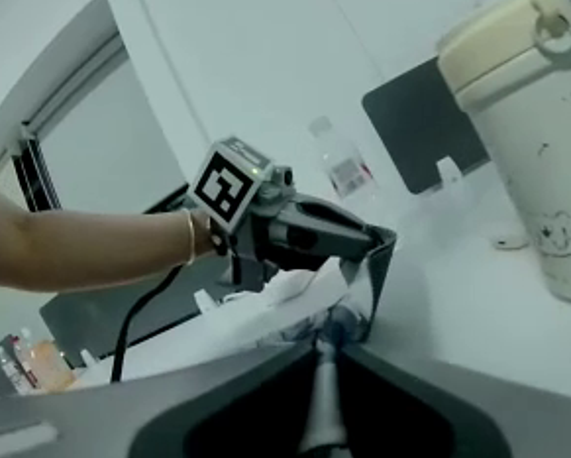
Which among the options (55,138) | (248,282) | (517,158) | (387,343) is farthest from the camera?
(55,138)

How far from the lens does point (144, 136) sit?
984 mm

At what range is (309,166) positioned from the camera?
0.721m

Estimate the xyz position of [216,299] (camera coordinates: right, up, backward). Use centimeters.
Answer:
(-17.2, -17.6, -73.6)

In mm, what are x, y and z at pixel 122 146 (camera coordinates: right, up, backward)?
(-602, 289, -1010)

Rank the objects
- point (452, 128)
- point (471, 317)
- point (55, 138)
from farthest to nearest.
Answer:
1. point (55, 138)
2. point (452, 128)
3. point (471, 317)

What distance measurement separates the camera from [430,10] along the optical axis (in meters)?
0.583

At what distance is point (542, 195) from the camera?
0.121m

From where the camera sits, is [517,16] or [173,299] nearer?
[517,16]

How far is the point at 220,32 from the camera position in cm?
69.4

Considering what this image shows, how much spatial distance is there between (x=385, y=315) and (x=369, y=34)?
2.234ft

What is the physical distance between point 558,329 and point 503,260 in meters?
0.110

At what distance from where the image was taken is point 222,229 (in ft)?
1.017

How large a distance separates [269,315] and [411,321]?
10.85 inches

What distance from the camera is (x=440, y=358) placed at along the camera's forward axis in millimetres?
182

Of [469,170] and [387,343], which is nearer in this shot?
[387,343]

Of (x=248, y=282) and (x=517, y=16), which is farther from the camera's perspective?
(x=248, y=282)

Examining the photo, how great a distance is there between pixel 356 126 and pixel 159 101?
1.743 ft

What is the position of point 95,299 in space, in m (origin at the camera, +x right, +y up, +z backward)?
(-0.574, -0.218, -0.831)

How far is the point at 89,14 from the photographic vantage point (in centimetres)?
77.8

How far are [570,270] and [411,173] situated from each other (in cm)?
47.6

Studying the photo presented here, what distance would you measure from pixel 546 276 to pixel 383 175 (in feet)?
1.878

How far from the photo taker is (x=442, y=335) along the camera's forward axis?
202 mm
